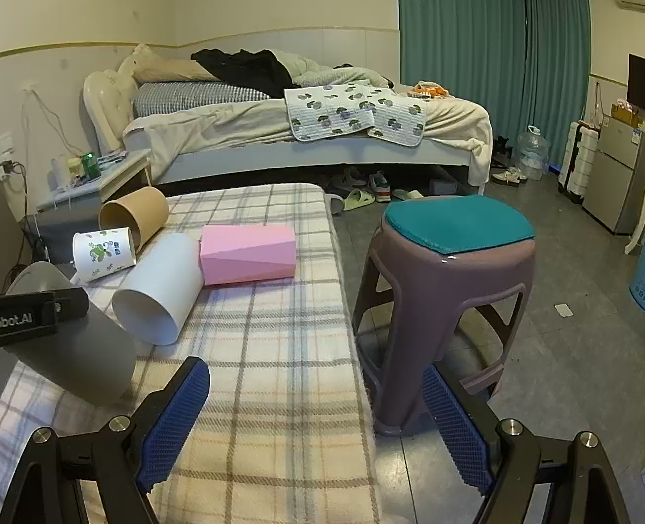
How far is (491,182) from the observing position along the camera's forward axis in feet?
6.687

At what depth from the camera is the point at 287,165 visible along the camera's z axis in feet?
4.717

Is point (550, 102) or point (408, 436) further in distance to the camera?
point (550, 102)

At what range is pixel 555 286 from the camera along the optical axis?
3.476ft

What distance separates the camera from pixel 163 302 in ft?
0.737

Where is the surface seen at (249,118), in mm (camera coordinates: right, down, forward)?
(-344, -694, 1327)

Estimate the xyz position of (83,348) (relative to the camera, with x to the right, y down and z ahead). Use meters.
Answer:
(-0.156, 0.054, 0.148)

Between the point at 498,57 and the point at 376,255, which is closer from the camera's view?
the point at 376,255

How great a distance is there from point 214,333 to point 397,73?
3075 millimetres

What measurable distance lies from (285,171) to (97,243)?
4.374 ft

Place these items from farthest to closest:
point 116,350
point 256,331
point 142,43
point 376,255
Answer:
point 142,43 → point 376,255 → point 256,331 → point 116,350

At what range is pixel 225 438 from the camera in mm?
183

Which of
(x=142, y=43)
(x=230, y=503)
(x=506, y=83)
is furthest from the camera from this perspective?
(x=506, y=83)

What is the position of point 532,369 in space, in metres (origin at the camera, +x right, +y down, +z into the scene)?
(0.658, 0.324, 0.746)

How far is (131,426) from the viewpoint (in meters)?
0.065

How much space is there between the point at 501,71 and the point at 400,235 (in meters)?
3.411

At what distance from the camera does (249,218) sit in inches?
18.09

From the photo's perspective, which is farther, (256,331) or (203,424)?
(256,331)

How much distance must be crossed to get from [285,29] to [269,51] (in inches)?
45.85

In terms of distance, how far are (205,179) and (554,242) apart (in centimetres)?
196.5

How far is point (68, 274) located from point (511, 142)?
4.013 metres

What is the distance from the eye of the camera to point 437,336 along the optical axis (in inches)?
19.53

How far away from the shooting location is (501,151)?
8.896 ft
